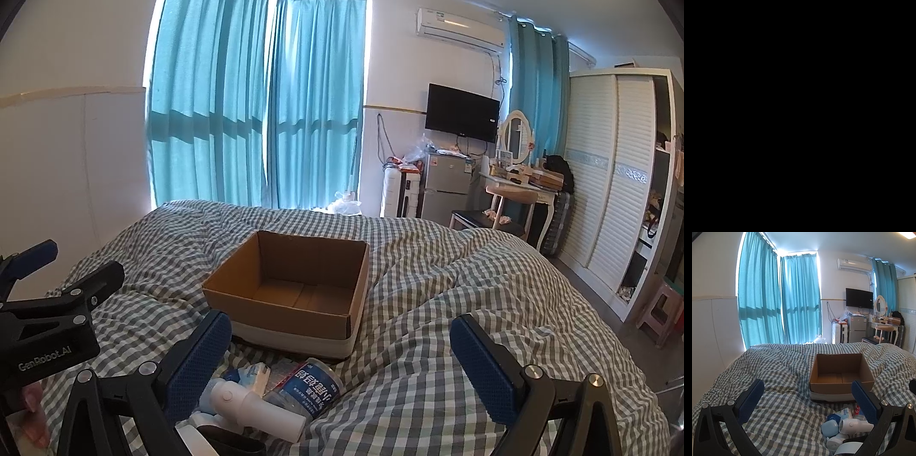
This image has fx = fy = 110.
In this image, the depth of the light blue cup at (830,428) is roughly 8.4 inches.
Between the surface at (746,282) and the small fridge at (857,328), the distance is 84.3 inches.
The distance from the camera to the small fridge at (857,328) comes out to 79.5 inches.
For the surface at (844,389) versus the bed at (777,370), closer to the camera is the surface at (844,389).
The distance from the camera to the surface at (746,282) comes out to 40.0 inches.
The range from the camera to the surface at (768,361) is 21.3 inches.
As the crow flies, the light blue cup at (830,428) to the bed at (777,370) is 12.9 inches.
